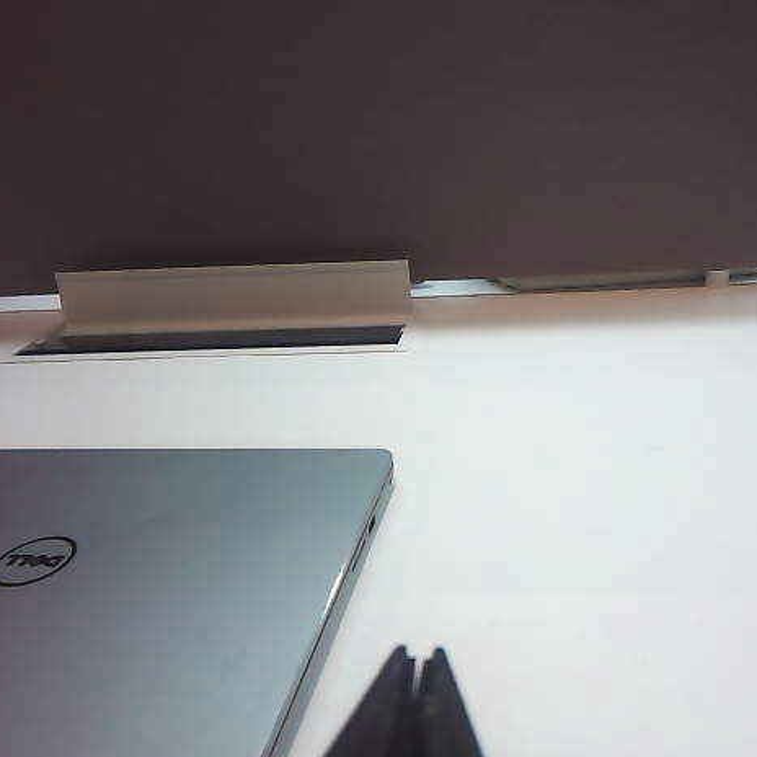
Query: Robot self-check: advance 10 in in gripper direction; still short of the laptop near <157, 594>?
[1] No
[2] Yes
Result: [1] No
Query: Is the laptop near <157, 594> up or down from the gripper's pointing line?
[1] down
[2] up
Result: [1] down
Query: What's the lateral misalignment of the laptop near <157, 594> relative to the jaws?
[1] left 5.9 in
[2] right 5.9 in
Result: [1] left 5.9 in
